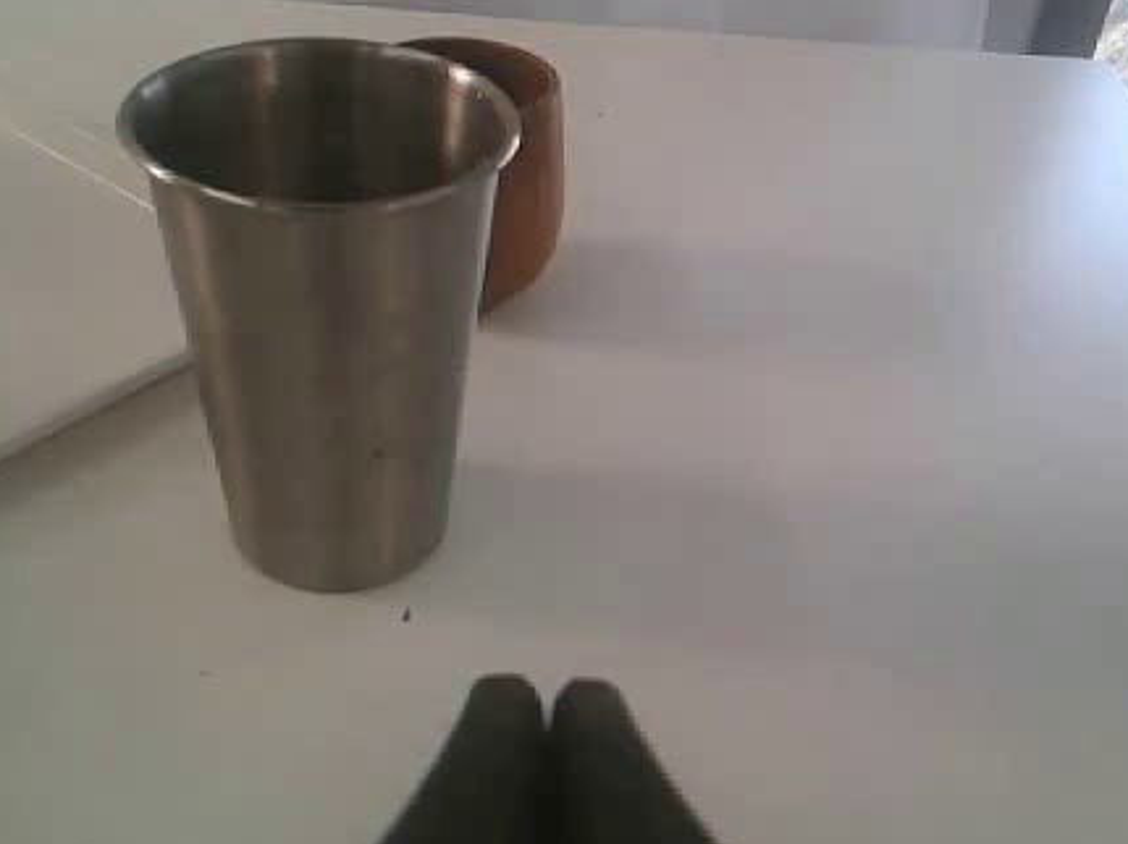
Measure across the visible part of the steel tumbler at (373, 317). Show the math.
Physical size ≈ 13.6 cm
Edge pixels: (295, 40), (438, 544)
Apparent size = √((438 − 295)² + (544 − 40)²) = 524 px
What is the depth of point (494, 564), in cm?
35.9
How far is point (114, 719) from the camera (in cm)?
30.9
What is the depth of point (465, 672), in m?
0.327
